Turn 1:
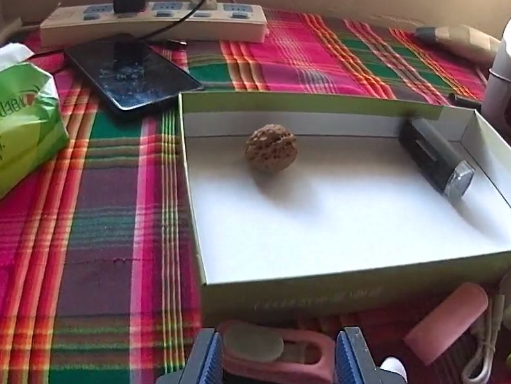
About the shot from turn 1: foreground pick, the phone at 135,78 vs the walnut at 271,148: The walnut
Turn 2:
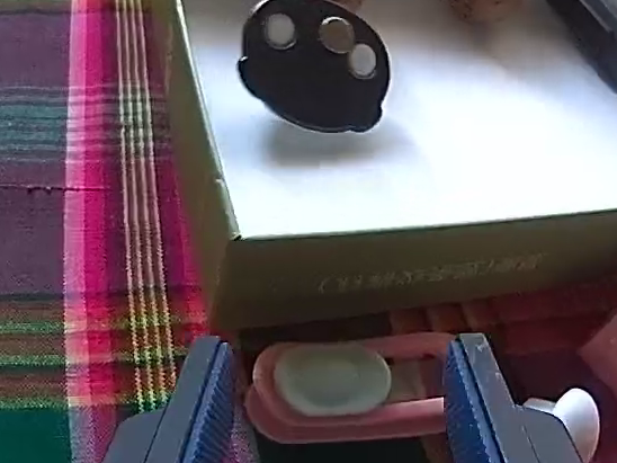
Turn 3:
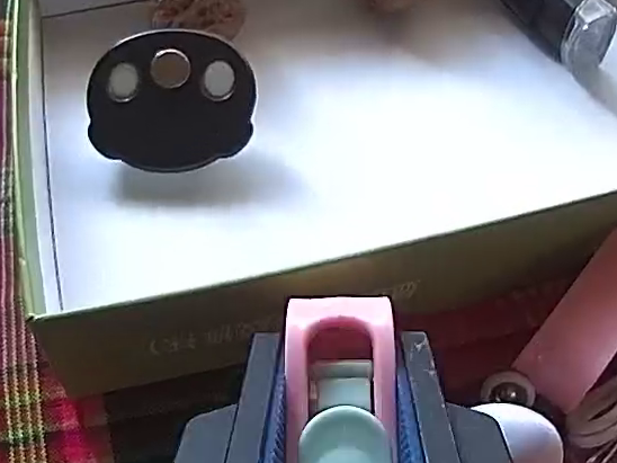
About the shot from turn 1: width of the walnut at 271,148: 1.3 in
